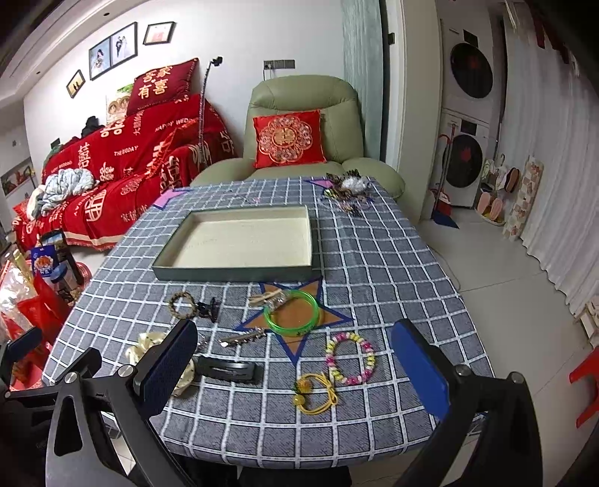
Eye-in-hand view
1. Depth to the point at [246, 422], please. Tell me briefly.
Somewhere near 206 millimeters.
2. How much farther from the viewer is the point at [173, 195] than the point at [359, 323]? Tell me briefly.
Around 414 millimeters deeper.
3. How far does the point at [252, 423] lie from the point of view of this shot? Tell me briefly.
206 millimeters, roughly.
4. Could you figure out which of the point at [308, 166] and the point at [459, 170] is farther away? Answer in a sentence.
The point at [459, 170] is deeper.
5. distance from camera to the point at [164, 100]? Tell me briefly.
Depth: 1346 millimeters.
